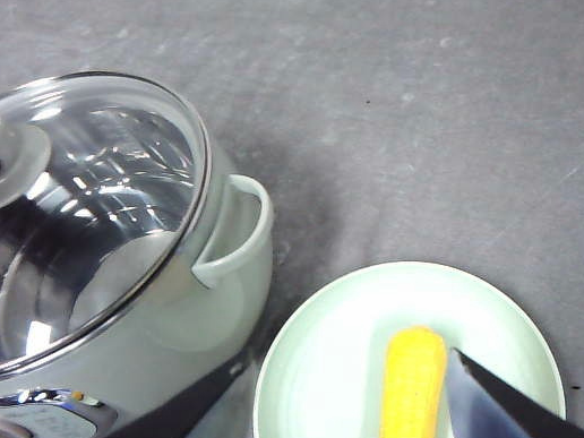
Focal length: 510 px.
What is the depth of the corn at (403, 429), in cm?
31.0
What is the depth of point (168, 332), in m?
0.297
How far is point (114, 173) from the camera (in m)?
0.399
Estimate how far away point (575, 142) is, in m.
0.434
